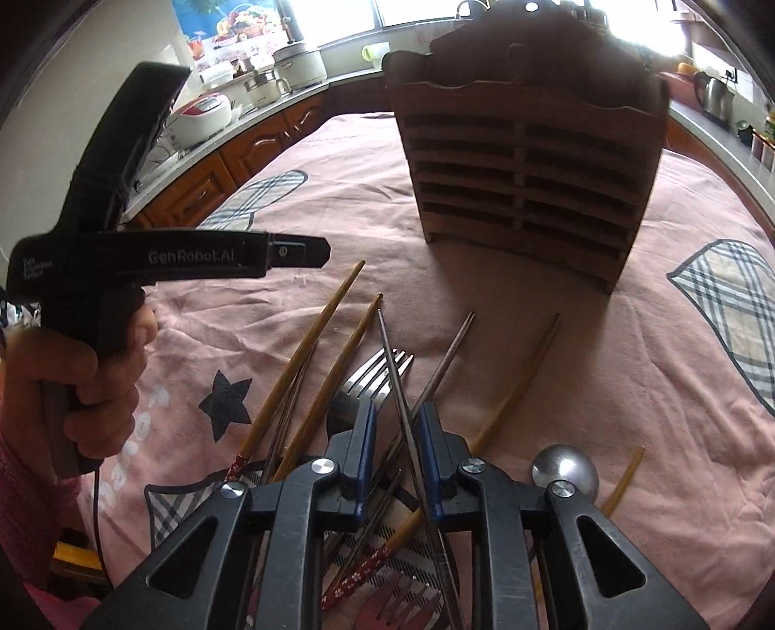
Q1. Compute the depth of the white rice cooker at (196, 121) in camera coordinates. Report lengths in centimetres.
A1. 77.0 cm.

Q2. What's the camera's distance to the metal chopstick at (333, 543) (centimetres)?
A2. 10.9 cm.

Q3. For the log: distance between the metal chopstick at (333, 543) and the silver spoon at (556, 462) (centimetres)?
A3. 10.6 cm.

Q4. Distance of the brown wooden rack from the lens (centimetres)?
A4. 13.0 cm.

